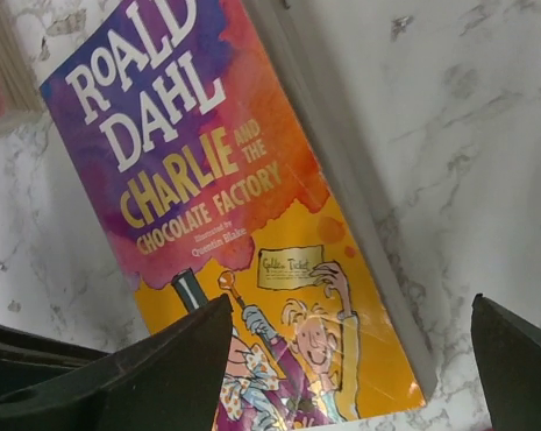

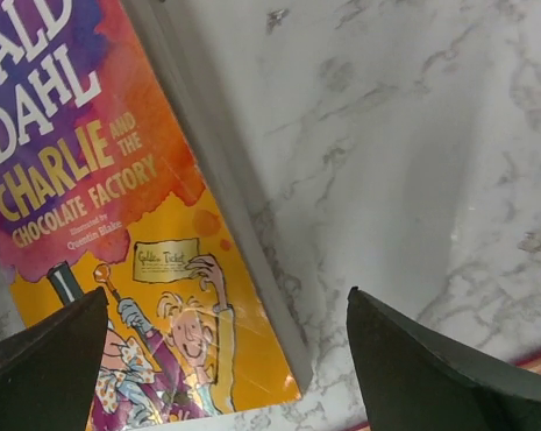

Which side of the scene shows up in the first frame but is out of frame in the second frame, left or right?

left

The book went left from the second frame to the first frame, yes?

no

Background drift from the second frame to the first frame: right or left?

right

